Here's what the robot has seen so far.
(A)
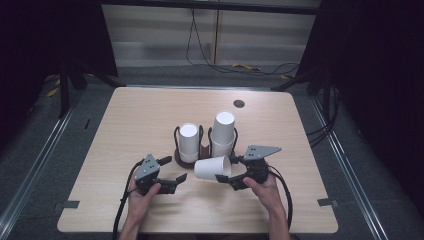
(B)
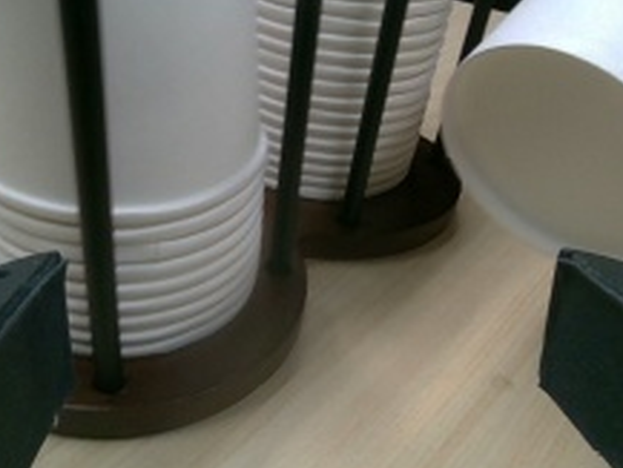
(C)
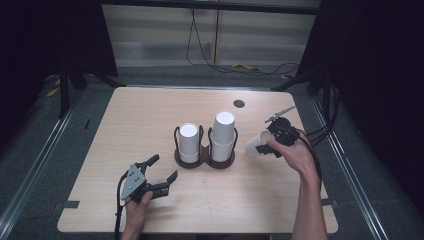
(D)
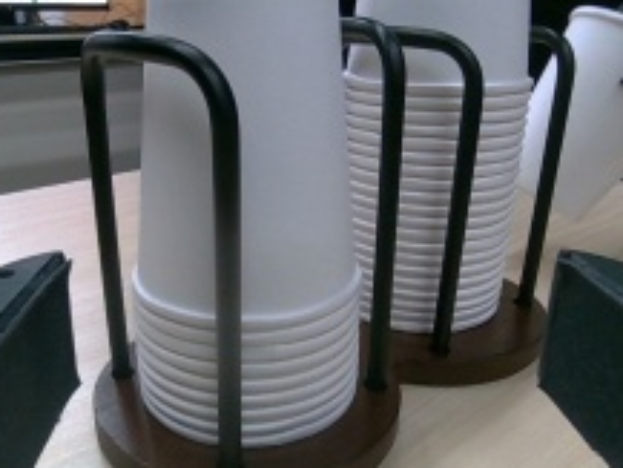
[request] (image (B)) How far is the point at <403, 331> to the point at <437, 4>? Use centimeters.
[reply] 10.3
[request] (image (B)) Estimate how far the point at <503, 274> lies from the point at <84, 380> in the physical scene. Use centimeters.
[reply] 14.7
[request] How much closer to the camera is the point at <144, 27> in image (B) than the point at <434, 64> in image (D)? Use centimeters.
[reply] 11.4
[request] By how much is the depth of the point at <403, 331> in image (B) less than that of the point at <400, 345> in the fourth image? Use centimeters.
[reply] 5.8
